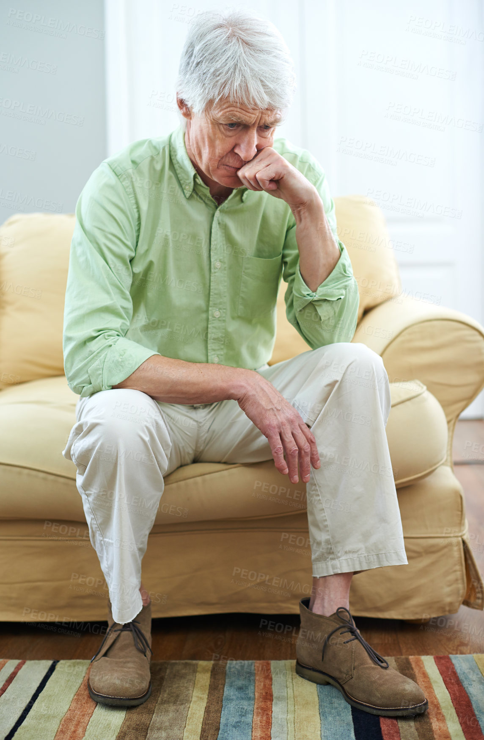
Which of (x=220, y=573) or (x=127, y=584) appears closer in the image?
(x=127, y=584)

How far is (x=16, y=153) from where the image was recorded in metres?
2.77

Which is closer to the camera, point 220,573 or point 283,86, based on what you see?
point 283,86

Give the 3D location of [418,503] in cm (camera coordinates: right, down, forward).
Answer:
(35, 27, 121)

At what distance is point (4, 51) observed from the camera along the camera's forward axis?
8.96ft

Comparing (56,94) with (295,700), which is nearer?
(295,700)

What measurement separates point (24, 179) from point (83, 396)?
2.05 metres

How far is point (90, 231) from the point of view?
3.71 ft

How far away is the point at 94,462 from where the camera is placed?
981 millimetres

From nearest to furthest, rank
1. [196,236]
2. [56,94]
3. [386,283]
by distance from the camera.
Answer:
[196,236], [386,283], [56,94]

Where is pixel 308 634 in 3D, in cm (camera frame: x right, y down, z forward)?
(11, 45, 104)

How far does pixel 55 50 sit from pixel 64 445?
2257 mm

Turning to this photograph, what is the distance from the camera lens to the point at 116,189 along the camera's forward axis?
116 centimetres

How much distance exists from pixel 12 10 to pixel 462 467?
274cm

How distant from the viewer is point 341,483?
103 cm

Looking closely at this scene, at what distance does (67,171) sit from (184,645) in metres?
2.26

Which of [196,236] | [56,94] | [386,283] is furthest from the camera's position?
[56,94]

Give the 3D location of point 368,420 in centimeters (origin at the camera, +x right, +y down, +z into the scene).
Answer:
(21, 8, 102)

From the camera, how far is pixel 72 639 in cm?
122

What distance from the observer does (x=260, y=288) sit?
4.11ft

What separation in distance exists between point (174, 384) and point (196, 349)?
18cm

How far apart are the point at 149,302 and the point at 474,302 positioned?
212 centimetres

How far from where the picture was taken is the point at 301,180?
1.11 m
